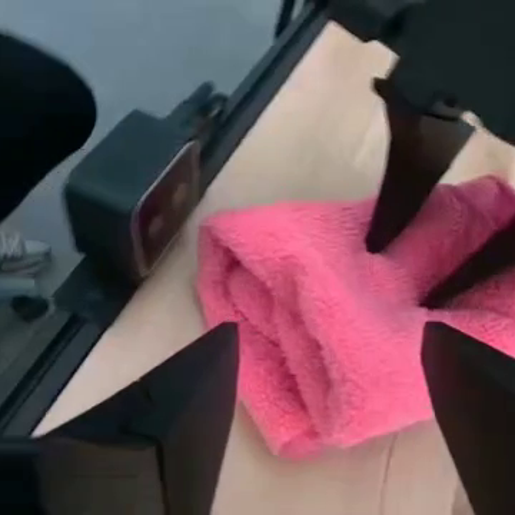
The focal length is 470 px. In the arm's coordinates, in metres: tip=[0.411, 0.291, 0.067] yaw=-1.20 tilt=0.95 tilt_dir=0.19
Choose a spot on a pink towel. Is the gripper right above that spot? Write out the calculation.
Pink towel: pixel (318, 298)
Spot straight below the gripper: (275, 414)
Error right in the picture ≈ 0.011 m
Error up in the picture ≈ 0.040 m
Picture right, in the arm's axes = (cos(yaw), sin(yaw)) = (cos(-1.20), sin(-1.20)) = (0.362, -0.932)
Picture up, in the arm's axes = (-sin(yaw), cos(yaw)) = (0.932, 0.362)
Move = error right × picture right + error up × picture up = 0.011 × (0.362, -0.932) + 0.040 × (0.932, 0.362) = (0.041, 0.004) m
New position = tip + move = (0.411, 0.291) + (0.041, 0.004) = (0.452, 0.295) m
Distance to move = √(0.041² + 0.004²) = 0.041 m
Lined up (within 0.02 m)? 0.041 ≥ 0.02, so no
